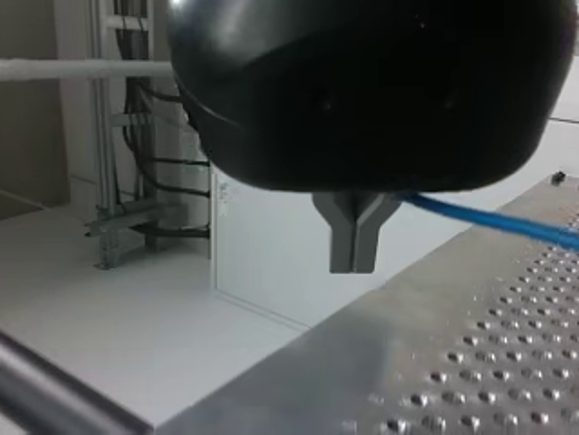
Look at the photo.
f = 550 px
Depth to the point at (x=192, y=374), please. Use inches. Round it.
approximately 53 in
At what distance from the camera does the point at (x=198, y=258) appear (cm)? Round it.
approximately 203 cm
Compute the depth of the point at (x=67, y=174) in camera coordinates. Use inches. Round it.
approximately 98 in
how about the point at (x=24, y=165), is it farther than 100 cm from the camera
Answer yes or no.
yes
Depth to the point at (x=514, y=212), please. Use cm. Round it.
approximately 48 cm
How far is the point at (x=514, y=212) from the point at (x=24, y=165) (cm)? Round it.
approximately 225 cm
